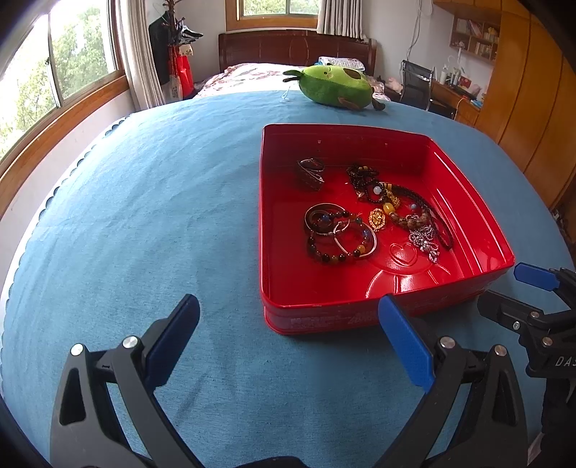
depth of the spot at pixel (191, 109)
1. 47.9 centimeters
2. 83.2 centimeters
1

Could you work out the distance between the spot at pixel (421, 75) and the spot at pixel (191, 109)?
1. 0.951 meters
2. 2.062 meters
2

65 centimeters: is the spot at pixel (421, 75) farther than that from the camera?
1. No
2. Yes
2

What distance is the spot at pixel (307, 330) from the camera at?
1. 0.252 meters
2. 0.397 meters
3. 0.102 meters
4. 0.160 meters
4

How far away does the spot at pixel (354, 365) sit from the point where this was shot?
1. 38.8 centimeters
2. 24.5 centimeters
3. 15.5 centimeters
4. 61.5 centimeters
3

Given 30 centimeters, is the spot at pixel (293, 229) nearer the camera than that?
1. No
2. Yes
2

